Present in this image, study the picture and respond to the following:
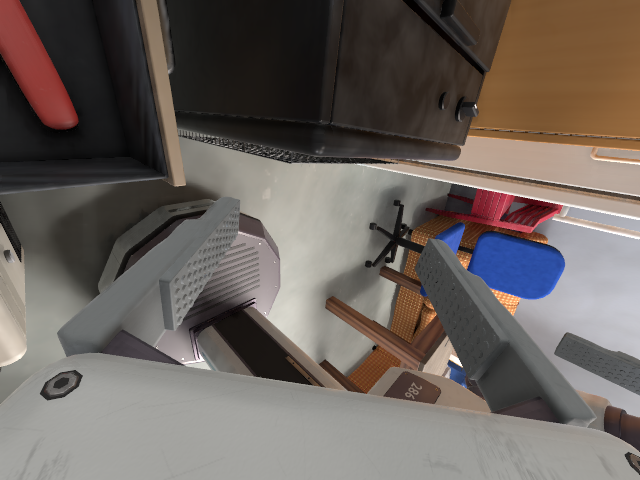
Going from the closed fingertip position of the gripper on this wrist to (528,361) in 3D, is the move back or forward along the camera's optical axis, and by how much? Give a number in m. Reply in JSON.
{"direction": "back", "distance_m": 0.069}

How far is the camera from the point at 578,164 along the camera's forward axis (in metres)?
0.790

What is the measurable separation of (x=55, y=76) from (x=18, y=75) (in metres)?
0.028

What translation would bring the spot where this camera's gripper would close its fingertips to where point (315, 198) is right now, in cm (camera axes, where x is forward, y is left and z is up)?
(119.1, 3.0, 21.3)

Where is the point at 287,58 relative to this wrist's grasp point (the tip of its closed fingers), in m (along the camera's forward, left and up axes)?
(0.093, 0.037, 0.166)

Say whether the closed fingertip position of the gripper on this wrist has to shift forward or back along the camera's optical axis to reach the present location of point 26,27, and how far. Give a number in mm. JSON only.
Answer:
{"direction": "forward", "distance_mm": 115}

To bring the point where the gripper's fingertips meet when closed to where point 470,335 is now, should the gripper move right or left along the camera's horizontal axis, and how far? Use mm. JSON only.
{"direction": "right", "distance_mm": 50}

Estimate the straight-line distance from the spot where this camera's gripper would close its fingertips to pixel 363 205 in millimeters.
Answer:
1582

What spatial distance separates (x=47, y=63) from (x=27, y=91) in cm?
3.6

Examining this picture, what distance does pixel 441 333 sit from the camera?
1.579 meters

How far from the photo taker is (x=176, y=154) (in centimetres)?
29.3

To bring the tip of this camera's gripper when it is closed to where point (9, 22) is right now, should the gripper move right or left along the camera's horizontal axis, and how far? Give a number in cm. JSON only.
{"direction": "left", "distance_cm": 31.1}

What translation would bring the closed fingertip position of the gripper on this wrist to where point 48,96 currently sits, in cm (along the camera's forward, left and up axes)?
(13.5, 30.3, 15.4)

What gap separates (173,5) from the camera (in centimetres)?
37.0

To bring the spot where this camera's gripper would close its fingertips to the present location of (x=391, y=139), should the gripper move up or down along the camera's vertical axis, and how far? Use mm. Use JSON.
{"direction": "up", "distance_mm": 124}

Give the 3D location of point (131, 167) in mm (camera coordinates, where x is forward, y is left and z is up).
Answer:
(329, 240, 92)

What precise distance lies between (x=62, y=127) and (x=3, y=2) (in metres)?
0.111

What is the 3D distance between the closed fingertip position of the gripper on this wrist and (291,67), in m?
0.185

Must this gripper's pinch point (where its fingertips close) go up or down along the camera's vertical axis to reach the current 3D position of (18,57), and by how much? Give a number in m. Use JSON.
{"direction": "up", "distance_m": 0.182}

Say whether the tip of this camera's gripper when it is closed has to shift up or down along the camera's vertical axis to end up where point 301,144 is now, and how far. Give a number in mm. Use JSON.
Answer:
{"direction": "up", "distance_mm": 90}
